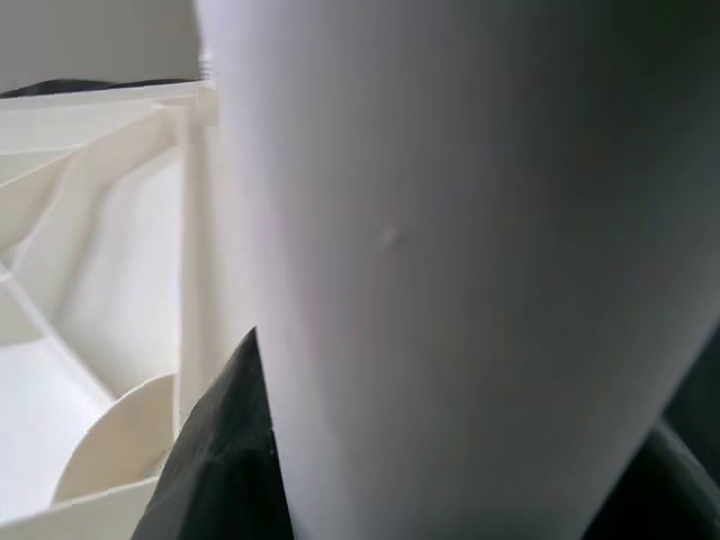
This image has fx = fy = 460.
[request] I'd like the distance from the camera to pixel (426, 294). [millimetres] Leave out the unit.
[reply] 52
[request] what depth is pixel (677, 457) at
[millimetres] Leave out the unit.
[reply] 62
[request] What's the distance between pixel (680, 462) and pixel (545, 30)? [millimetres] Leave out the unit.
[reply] 58
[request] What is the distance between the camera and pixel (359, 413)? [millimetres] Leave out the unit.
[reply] 58
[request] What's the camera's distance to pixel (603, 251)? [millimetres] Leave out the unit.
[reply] 49
